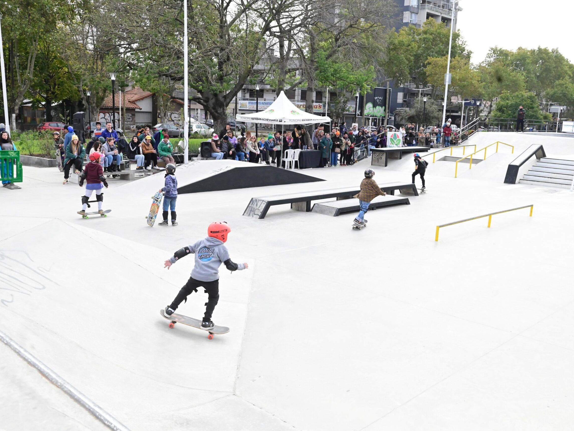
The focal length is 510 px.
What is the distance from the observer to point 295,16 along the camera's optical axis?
2673 centimetres

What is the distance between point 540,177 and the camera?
21951 millimetres

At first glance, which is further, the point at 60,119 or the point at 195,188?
the point at 60,119

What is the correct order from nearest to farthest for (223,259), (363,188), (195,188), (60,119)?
(223,259) → (363,188) → (195,188) → (60,119)

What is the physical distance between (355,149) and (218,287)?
21912 mm

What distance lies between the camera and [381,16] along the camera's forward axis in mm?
31244

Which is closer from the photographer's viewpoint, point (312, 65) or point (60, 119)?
point (312, 65)

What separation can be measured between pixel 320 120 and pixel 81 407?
20.9m

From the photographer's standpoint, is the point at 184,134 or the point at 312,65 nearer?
the point at 184,134

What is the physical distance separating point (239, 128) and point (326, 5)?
1036 inches

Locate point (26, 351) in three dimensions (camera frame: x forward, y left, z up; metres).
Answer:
(4.00, 2.05, -1.07)

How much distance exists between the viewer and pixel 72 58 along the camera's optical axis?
102 feet

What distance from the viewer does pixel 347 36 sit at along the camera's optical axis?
31.2m

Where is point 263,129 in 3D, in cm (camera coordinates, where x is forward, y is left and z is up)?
(7064, 322, 1180)

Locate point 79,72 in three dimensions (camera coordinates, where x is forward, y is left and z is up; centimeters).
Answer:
(3699, 1508, 1039)

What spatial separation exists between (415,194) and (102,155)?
10081 mm

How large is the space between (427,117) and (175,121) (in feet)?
101

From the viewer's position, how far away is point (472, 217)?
12.0 metres

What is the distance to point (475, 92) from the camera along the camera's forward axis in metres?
65.4

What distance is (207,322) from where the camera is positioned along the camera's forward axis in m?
5.94

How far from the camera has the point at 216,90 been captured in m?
26.0

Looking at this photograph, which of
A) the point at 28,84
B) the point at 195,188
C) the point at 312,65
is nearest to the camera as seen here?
the point at 195,188

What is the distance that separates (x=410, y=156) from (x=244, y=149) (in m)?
9.43
